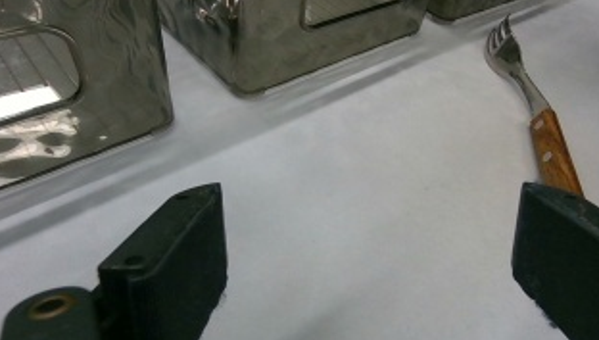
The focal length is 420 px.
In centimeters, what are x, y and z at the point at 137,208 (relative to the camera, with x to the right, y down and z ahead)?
(-6.3, 1.5, 17.0)

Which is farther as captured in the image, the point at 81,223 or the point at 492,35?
the point at 492,35

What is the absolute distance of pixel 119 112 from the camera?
7.05 inches

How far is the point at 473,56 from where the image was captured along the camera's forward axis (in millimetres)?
276

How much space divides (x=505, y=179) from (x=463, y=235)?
0.047 metres

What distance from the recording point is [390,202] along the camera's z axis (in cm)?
18.3

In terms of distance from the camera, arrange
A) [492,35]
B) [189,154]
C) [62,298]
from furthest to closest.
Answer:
[492,35] → [189,154] → [62,298]

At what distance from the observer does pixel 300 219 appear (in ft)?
0.567

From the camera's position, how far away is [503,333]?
0.145m

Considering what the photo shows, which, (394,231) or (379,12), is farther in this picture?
(379,12)

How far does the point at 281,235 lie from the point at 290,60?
9.9 centimetres

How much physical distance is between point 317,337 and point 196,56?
0.553 feet

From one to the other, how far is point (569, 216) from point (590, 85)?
0.251 m

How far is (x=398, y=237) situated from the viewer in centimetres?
17.1

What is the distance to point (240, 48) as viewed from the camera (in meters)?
0.201

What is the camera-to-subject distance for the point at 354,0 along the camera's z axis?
0.303 meters

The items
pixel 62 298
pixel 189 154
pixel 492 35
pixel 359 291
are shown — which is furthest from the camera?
pixel 492 35

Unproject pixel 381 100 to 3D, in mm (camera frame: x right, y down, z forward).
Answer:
(46, -39, 233)

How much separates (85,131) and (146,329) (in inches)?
5.18

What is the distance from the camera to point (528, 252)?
0.088 m

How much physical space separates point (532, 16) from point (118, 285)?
375mm

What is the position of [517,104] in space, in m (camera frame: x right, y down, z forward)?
(0.133, -0.040, 0.244)

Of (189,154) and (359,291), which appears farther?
(189,154)
